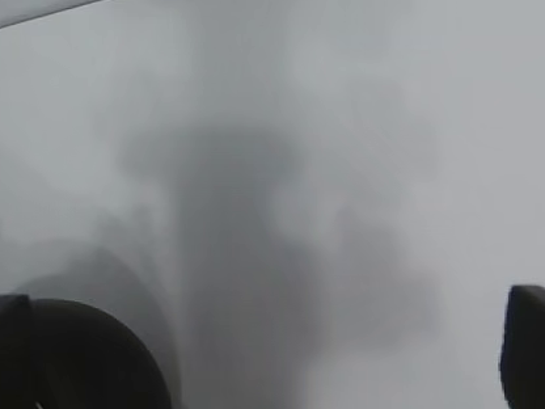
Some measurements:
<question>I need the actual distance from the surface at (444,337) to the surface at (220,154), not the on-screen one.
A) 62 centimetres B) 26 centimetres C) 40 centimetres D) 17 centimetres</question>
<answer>D) 17 centimetres</answer>
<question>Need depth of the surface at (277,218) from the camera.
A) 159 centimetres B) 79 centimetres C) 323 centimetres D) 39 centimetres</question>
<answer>D) 39 centimetres</answer>
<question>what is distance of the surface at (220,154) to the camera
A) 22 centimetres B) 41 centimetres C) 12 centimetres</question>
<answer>B) 41 centimetres</answer>
